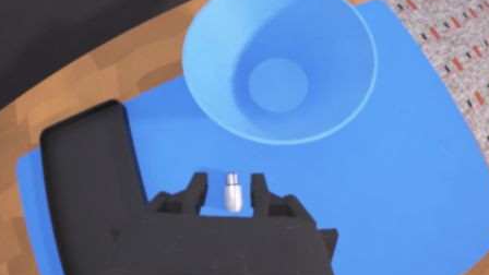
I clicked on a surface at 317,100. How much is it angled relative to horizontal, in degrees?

57°.

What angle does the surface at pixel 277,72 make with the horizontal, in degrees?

0°.

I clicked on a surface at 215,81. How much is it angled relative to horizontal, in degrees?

57°.

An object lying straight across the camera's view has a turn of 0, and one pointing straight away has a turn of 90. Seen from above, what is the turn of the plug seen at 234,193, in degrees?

86°.

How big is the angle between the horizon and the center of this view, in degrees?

75°.

